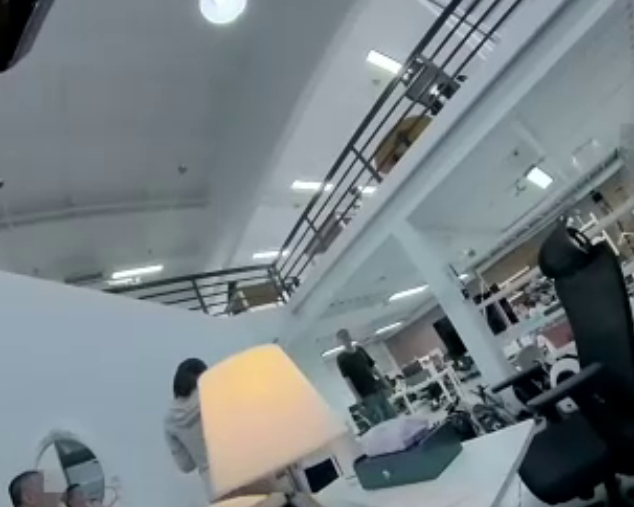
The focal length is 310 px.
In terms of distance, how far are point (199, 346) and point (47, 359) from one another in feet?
3.888

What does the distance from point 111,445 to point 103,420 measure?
186mm

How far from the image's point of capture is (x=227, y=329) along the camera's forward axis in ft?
8.847

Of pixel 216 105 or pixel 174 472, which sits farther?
pixel 216 105

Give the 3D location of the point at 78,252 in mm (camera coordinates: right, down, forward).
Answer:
(-4872, -260, 5656)

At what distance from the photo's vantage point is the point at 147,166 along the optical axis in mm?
5403

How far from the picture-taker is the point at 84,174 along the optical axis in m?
4.779

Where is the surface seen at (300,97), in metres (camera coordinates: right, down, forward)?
(-0.218, -2.246, 4.544)

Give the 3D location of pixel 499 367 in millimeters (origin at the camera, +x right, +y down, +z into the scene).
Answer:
(1728, 982, 2617)

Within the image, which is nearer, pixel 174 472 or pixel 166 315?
pixel 174 472

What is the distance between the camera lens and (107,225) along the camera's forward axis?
564.0cm

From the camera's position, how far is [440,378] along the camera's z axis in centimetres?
635.2

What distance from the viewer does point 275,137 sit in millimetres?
5034

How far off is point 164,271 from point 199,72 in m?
4.671

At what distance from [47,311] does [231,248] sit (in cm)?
476.0

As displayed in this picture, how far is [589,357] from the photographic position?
3.241 feet

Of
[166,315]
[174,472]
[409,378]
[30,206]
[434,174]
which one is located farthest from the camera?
[409,378]

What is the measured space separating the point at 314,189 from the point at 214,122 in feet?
9.020

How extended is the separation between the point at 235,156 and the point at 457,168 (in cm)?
398.4

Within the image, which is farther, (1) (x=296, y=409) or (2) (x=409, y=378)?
(2) (x=409, y=378)

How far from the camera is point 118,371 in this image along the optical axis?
76.22 inches

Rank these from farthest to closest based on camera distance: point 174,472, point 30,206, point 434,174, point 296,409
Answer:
point 30,206 > point 434,174 > point 174,472 > point 296,409

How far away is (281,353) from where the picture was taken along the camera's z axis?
446 mm
